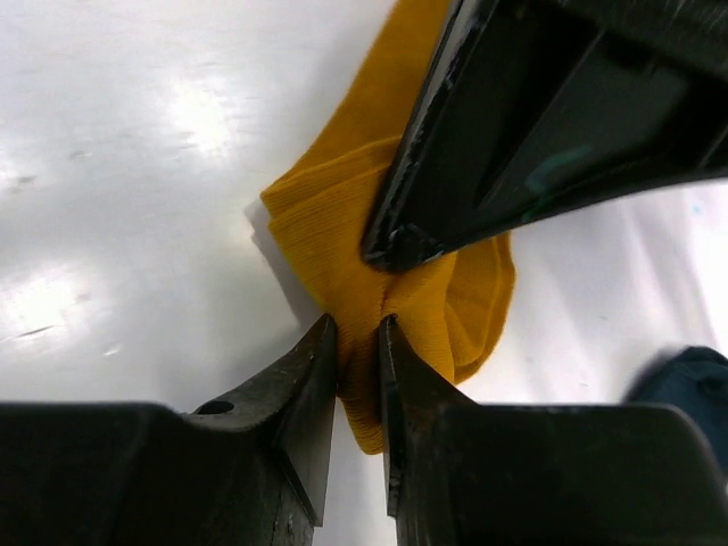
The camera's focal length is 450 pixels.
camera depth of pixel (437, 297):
0.15 metres
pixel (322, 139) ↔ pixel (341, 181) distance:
0.03 metres
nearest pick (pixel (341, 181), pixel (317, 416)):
pixel (317, 416)
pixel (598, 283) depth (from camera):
0.21 metres
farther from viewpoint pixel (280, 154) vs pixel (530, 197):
pixel (280, 154)
